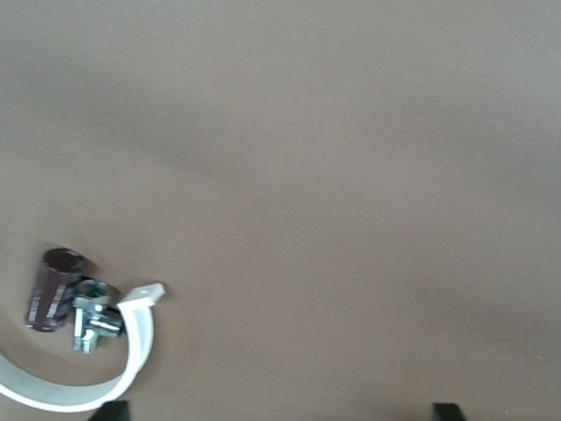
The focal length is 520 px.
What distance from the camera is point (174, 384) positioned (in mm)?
433

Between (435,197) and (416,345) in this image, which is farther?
(416,345)

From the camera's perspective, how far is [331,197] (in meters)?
0.356

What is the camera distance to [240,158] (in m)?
0.356

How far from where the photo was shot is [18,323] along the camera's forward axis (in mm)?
436

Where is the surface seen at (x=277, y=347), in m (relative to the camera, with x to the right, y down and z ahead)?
(-0.002, 0.108, 0.405)

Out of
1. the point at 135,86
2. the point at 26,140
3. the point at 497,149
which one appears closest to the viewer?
the point at 497,149

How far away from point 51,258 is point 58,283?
0.019 meters

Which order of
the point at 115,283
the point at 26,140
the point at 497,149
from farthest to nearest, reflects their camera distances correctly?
the point at 115,283 > the point at 26,140 > the point at 497,149

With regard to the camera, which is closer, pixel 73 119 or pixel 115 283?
pixel 73 119

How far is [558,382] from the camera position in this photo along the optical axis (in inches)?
14.90

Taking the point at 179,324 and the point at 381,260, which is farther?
the point at 179,324

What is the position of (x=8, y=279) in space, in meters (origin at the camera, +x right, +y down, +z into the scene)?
(-0.214, 0.054, 0.421)

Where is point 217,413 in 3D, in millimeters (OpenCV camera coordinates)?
(-53, 172, 437)

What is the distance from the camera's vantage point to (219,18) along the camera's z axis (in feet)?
1.074

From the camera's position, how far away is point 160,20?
1.094ft

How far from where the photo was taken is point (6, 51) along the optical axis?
0.357 m

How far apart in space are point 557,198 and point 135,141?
0.935ft

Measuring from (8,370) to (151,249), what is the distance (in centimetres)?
18.0

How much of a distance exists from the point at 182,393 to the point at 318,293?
0.500ft

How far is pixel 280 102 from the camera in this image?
1.114 feet

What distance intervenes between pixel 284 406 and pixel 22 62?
1.046 feet

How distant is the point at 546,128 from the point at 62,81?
0.315m
